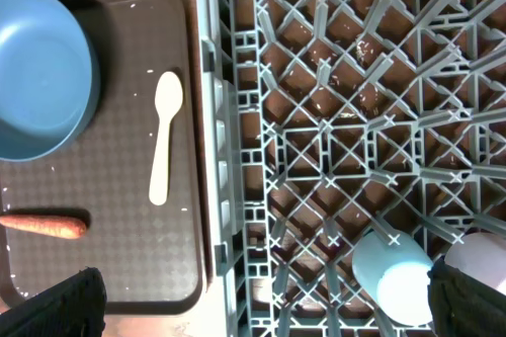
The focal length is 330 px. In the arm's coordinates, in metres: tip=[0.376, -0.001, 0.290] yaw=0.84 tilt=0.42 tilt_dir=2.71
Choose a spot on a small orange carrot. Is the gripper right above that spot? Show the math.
Small orange carrot: at (64, 227)
Spot straight below the gripper: (294, 197)
Offset right in the picture ~ -0.288 m
Offset up in the picture ~ -0.040 m
Picture right, in the arm's axes = (cos(yaw), sin(yaw)) = (cos(0.84), sin(0.84)) = (0.667, 0.745)
Picture up, in the arm's axes = (-sin(yaw), cos(yaw)) = (-0.745, 0.667)
Move = offset right * picture right + offset up * picture up = -0.288 * (0.667, 0.745) + (-0.040) * (-0.745, 0.667) = (-0.162, -0.241) m
New position = tip + move = (0.376, -0.001) + (-0.162, -0.241) = (0.214, -0.242) m
Distance to move = sqrt((-0.162)**2 + (-0.241)**2) = 0.290 m
Lined up (within 0.02 m)? 0.290 >= 0.02, so no
